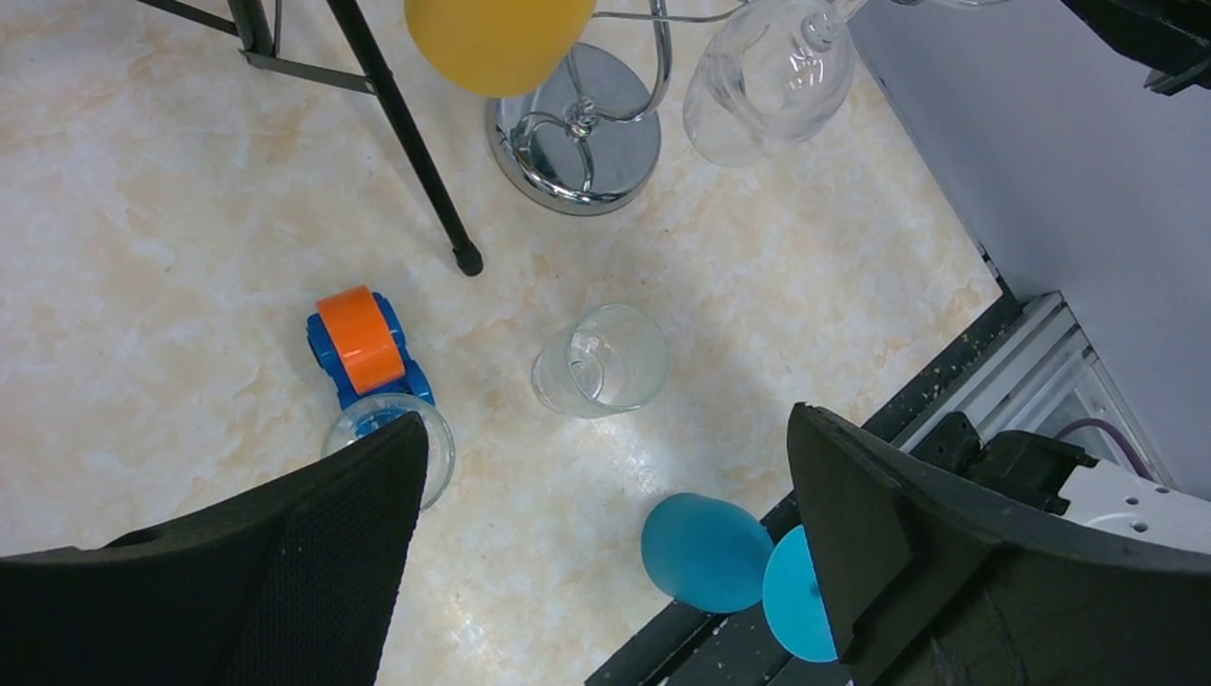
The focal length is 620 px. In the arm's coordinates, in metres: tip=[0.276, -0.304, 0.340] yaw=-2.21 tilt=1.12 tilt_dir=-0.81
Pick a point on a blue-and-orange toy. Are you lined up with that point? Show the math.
Blue-and-orange toy: at (354, 332)
Spot straight below the gripper: (465, 463)
Gap right in the picture ≈ -0.076 m
Gap up in the picture ≈ 0.073 m
Picture right, in the arm's axes = (cos(yaw), sin(yaw)) = (cos(-2.21), sin(-2.21)) = (-0.597, -0.803)
Picture up, in the arm's axes = (-sin(yaw), cos(yaw)) = (0.803, -0.597)
Move = gap right · picture right + gap up · picture up = -0.076 · (-0.597, -0.803) + 0.073 · (0.803, -0.597) = (0.104, 0.017) m
Goal = tip + move = (0.276, -0.304) + (0.104, 0.017) = (0.380, -0.287) m
Length of the move = √(0.104² + 0.017²) = 0.105 m
Lined up (within 0.02 m)? 0.105 ≥ 0.02, so no
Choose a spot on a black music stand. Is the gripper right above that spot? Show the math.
Black music stand: at (263, 39)
Spot straight below the gripper: (465, 463)
Gap right in the picture ≈ -0.151 m
Gap up in the picture ≈ 0.269 m
Picture right, in the arm's axes = (cos(yaw), sin(yaw)) = (cos(-2.21), sin(-2.21)) = (-0.597, -0.803)
Picture up, in the arm's axes = (-sin(yaw), cos(yaw)) = (0.803, -0.597)
Move = gap right · picture right + gap up · picture up = -0.151 · (-0.597, -0.803) + 0.269 · (0.803, -0.597) = (0.306, -0.039) m
Goal = tip + move = (0.276, -0.304) + (0.306, -0.039) = (0.582, -0.343) m
Length of the move = √(0.306² + (-0.039)²) = 0.308 m
Lined up (within 0.02 m)? 0.308 ≥ 0.02, so no
